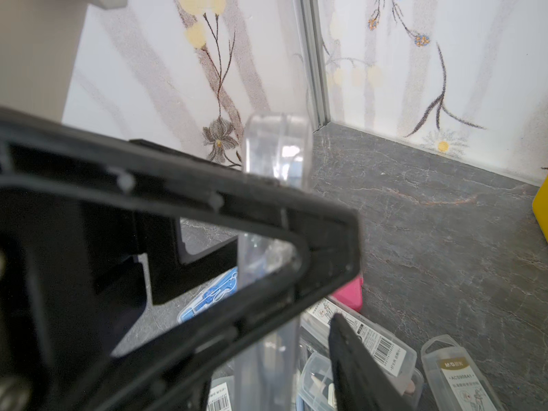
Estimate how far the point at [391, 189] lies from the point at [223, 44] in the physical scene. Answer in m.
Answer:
Around 0.429 m
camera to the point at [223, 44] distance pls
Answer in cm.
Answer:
Around 46.9 cm
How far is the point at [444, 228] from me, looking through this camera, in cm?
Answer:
Around 34.2 cm
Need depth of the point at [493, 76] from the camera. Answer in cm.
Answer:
Around 34.8 cm
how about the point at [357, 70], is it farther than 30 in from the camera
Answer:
Nope
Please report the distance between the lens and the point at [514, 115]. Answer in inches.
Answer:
Around 13.8 in
